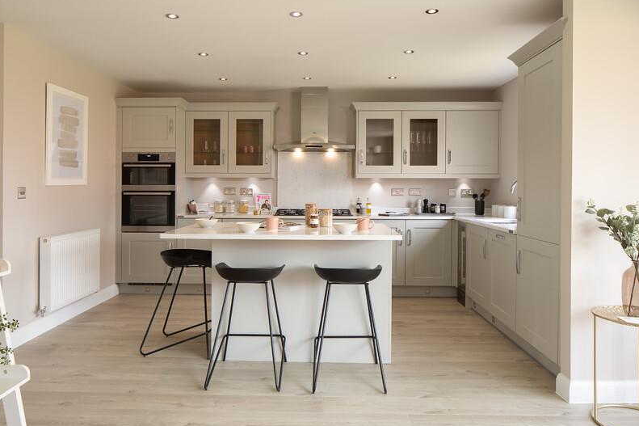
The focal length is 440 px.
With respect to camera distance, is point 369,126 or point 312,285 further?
point 369,126

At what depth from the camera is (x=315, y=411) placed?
96.3 inches

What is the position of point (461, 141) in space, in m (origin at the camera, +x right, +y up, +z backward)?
(1.69, 0.85, -5.23)

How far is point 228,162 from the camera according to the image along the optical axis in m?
5.26

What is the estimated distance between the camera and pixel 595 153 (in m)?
2.54

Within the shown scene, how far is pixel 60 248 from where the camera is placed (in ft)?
12.6

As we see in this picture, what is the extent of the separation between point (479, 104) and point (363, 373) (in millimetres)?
3594

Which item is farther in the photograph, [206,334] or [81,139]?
[81,139]

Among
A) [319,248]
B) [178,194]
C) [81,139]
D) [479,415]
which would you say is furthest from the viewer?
[178,194]

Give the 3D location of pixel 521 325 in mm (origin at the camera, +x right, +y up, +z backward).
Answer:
(1504, -836, -3304)

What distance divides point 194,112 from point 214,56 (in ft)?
4.23

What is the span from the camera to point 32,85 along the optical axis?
3.58 m

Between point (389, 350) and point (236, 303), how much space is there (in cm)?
114

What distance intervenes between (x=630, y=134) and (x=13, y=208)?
426cm

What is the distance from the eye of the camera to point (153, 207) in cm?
505

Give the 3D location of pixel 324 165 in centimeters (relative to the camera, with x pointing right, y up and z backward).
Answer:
(6, 61, -557)

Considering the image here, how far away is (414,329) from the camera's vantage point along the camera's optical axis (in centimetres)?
394

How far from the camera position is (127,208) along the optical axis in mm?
5039

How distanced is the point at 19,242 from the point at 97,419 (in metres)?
1.86

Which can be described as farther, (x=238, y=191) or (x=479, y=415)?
(x=238, y=191)

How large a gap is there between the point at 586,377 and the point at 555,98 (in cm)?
168

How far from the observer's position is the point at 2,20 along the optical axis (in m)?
3.24

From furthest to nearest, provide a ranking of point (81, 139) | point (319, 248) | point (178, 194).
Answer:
point (178, 194)
point (81, 139)
point (319, 248)
